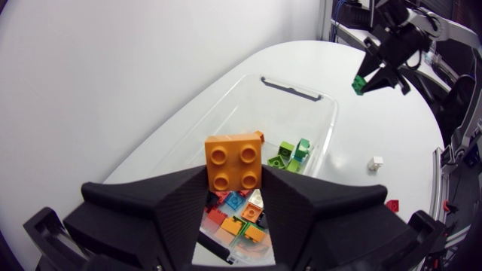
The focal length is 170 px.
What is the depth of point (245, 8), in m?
0.572
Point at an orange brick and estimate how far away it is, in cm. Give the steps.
Pixel: (234, 159)
Edges: (206, 164), (260, 160)
Size in pixels = sqrt((260 - 206)^2 + (164 - 160)^2) = 54 px
Actual size ≈ 3.3 cm
Distance from the camera = focal length * actual size / size in pixels = 170 * 3.3 / 54 = 10.4 cm
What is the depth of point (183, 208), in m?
0.061
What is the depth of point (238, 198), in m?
0.322
